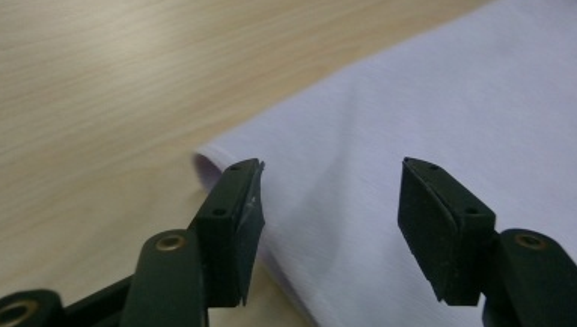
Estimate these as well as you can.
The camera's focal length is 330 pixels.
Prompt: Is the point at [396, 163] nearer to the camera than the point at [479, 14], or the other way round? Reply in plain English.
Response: The point at [396, 163] is nearer the lens.

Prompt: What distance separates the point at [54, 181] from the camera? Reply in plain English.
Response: Around 5.8 in.

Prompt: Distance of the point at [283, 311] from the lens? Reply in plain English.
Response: Somewhere near 5.3 in.

